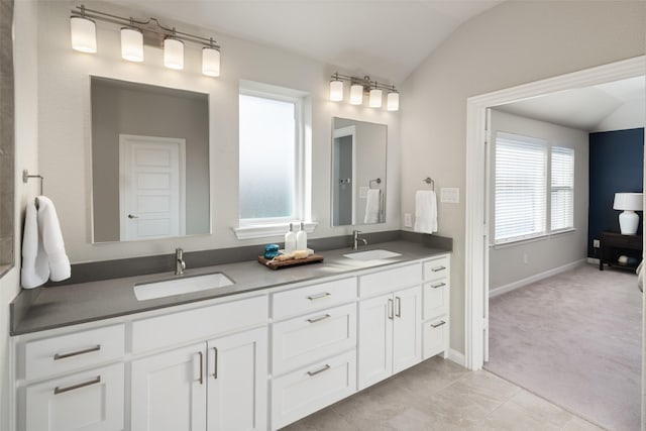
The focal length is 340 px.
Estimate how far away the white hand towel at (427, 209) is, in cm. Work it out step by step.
Opposite edges: (426, 189), (426, 233)
True span ≈ 36.2 cm
Span in the image = 233 - 189 = 44 px
Depth = focal length × true span / span in the image = 340 × 36.2 / 44 = 279.7 cm
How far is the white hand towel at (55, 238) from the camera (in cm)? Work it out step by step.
Opposite edges: (44, 195), (62, 281)
True span ≈ 35.6 cm
Span in the image = √((62 - 44)² + (281 - 195)²) = 88 px
Depth = focal length × true span / span in the image = 340 × 35.6 / 88 = 137.5 cm
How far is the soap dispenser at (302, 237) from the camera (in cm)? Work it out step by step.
Opposite edges: (301, 221), (301, 250)
True span ≈ 20.4 cm
Span in the image = 250 - 221 = 29 px
Depth = focal length × true span / span in the image = 340 × 20.4 / 29 = 239.2 cm
